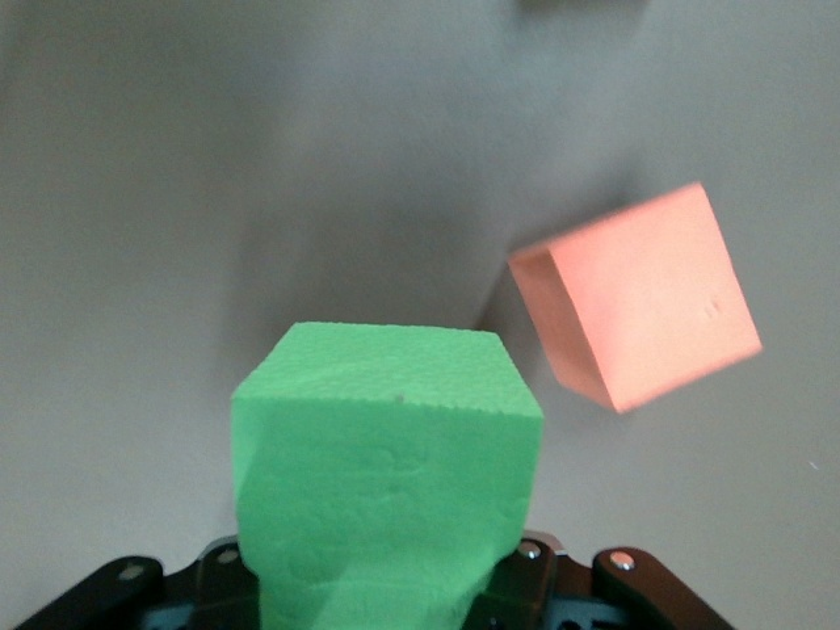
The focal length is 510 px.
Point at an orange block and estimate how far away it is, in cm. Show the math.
Location: (634, 298)
Edge pixels: (542, 342), (732, 268)
Apparent size = sqrt((732 - 542)**2 + (342 - 268)**2) = 204 px
Physical size ~ 7.7 cm
Depth = focal length * physical size / apparent size = 510 * 7.7 / 204 = 19.2 cm
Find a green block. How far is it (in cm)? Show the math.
Location: (386, 440)
Edge pixels: (234, 476), (533, 476)
Apparent size = 533 - 234 = 299 px
Physical size ~ 5.7 cm
Depth = focal length * physical size / apparent size = 510 * 5.7 / 299 = 9.7 cm
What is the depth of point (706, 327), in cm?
17.9
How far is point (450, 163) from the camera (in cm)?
22.6
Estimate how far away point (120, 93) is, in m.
0.213
